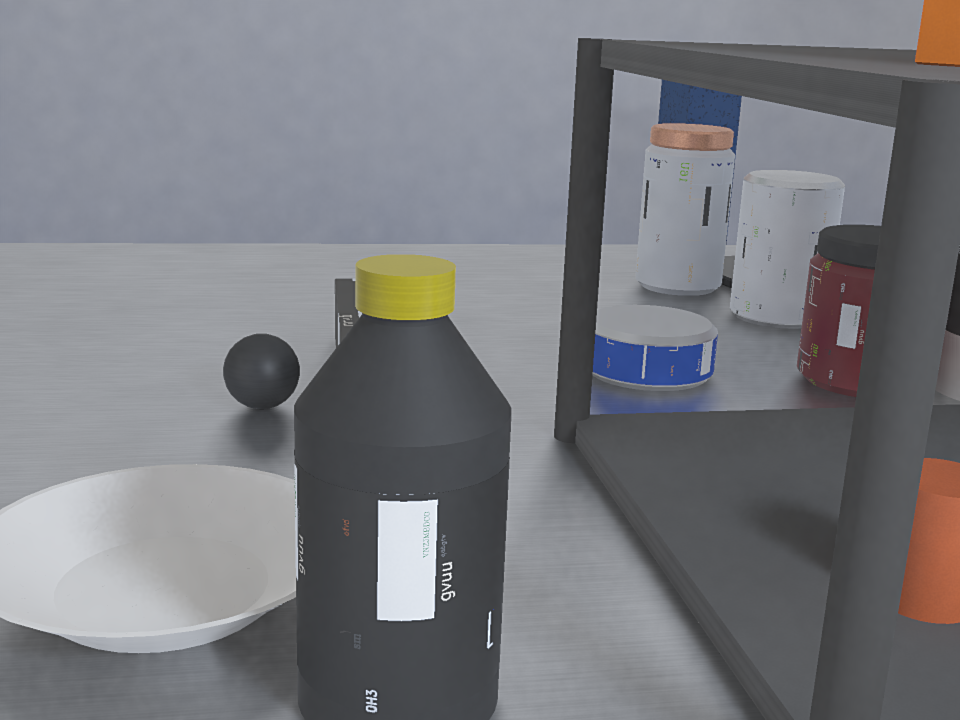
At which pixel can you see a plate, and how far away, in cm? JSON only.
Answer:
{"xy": [149, 556], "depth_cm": 45.8}

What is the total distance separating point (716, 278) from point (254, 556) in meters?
0.58

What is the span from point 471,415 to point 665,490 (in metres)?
0.21

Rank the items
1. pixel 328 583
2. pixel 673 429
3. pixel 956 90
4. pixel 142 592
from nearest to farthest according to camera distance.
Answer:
pixel 956 90, pixel 328 583, pixel 142 592, pixel 673 429

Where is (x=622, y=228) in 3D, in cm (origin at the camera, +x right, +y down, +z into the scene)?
(47.3, -43.7, 373.6)

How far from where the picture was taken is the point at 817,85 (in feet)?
1.08

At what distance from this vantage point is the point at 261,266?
0.98 metres

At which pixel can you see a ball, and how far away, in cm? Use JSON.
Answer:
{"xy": [261, 371], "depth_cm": 61.5}

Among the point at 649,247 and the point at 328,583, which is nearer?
the point at 328,583

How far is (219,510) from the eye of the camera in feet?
1.59

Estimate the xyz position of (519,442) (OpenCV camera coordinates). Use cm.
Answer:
(2.1, 4.4, 60.5)

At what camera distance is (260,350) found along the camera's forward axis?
618 mm

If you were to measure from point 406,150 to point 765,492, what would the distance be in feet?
10.34

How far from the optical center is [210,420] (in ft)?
2.03

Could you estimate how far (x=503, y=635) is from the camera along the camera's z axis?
0.42 m

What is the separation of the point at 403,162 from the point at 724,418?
3058 millimetres

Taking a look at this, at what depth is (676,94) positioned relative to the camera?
2.66 m

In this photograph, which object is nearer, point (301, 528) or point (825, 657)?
point (825, 657)

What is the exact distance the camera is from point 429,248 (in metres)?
1.08
